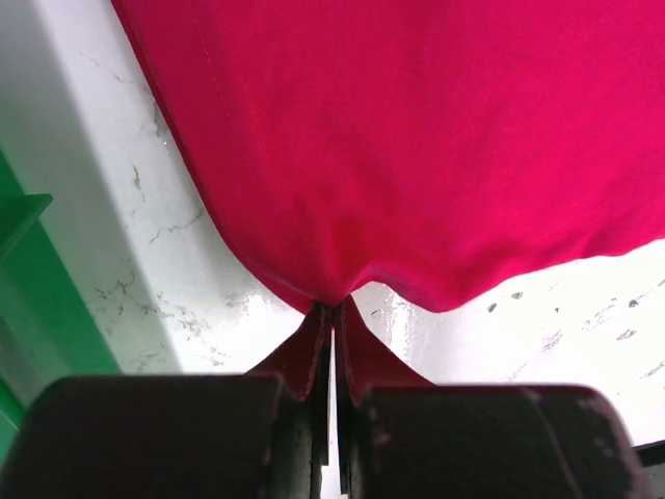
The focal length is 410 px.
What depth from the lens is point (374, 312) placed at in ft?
0.558

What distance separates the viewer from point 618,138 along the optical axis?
0.461ft

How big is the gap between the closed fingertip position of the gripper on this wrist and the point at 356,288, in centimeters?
1.1

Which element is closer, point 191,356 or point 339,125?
point 339,125

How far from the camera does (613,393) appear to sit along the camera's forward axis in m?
0.252

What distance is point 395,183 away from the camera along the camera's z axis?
135mm

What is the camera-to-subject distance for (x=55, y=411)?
0.105 ft

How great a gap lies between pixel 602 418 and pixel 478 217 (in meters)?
0.123

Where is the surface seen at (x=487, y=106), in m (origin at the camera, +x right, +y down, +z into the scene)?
(0.046, -0.045, 0.125)

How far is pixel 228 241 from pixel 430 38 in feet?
0.282

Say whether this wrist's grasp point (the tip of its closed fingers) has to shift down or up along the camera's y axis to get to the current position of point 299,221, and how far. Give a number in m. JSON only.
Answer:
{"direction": "up", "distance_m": 0.028}

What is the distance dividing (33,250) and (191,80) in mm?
64

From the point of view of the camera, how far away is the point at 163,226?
0.425 feet

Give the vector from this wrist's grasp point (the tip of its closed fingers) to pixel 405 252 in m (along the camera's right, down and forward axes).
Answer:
(0.026, -0.018, 0.001)

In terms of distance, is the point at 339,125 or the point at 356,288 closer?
the point at 339,125

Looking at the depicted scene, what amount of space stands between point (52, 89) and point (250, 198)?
5.7 centimetres

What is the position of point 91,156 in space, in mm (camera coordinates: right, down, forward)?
(-69, -27, 113)

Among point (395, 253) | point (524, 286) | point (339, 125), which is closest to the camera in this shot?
point (339, 125)

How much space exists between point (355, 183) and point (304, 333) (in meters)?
0.054

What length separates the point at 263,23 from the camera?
101 millimetres

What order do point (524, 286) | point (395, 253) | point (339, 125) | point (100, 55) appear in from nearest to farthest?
point (100, 55) → point (339, 125) → point (395, 253) → point (524, 286)

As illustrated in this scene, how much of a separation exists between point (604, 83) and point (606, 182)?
0.038 metres

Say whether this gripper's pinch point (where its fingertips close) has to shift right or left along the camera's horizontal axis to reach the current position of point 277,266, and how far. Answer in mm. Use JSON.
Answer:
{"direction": "left", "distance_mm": 19}

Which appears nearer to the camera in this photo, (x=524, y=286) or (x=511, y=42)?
(x=511, y=42)

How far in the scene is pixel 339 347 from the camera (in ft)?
0.312

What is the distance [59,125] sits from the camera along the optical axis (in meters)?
0.107

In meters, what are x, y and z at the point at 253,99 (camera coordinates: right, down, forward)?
(-0.024, -0.042, 0.112)
